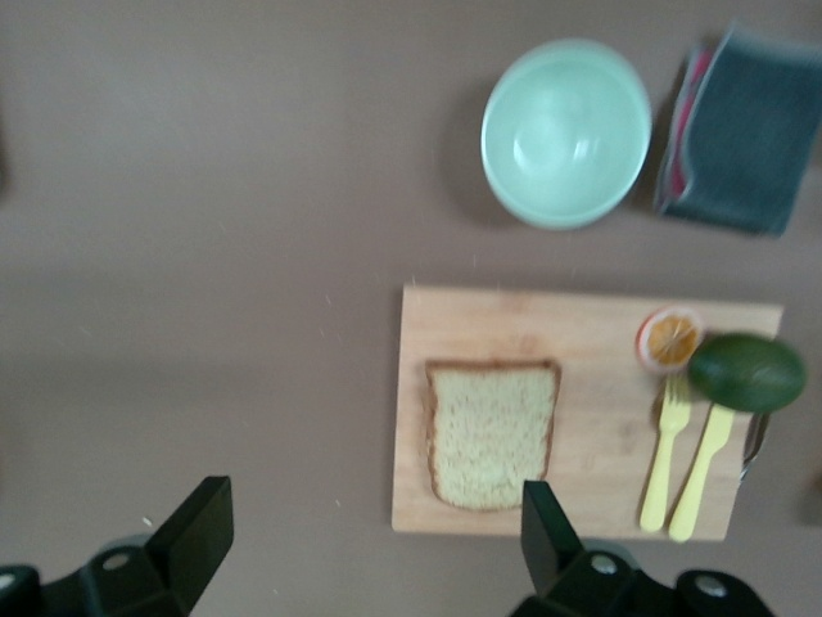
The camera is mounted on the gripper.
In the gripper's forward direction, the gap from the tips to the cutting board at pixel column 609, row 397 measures 27.3 centimetres.
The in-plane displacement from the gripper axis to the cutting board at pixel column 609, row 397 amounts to 18.8 centimetres right and 5.0 centimetres down.
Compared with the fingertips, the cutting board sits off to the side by 18.8 centimetres right.
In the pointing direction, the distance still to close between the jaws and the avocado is 21.2 centimetres.
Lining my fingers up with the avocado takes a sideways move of 26.8 centimetres right.
